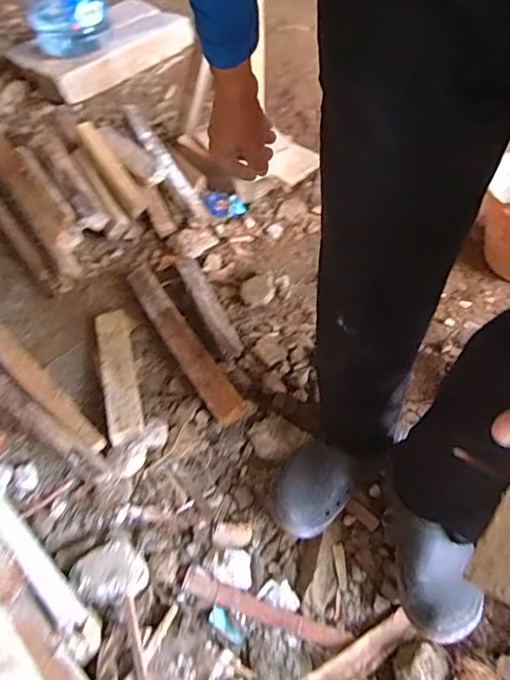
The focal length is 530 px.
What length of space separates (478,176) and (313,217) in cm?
81.8

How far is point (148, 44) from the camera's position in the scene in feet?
6.299

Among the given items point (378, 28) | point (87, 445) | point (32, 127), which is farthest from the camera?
point (32, 127)

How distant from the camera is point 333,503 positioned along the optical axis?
2.709 feet

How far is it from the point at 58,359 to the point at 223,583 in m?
0.562

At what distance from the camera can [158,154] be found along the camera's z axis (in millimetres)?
1349

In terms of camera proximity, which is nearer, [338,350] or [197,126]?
[338,350]

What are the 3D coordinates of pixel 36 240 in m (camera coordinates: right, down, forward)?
(-0.505, -0.231, 1.226)

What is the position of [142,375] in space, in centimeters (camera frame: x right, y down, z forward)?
(-22.5, 7.1, 105.8)

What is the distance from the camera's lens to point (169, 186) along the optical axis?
51.07 inches

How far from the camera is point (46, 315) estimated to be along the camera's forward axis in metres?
1.171

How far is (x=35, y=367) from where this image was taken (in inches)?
41.57

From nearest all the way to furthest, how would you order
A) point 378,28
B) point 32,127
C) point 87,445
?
point 378,28 → point 87,445 → point 32,127

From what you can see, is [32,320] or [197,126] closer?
[32,320]

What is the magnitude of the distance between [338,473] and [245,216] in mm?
719

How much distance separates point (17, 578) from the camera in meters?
0.757

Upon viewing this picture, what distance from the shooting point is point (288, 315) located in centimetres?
112.1

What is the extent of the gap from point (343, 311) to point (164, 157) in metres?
0.882

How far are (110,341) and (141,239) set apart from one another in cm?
34.0

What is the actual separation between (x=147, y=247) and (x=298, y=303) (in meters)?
0.404

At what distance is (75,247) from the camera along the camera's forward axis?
1272mm

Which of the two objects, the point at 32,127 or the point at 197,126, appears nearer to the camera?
the point at 197,126

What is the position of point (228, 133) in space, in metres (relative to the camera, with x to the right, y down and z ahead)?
(-0.029, -0.230, 0.590)
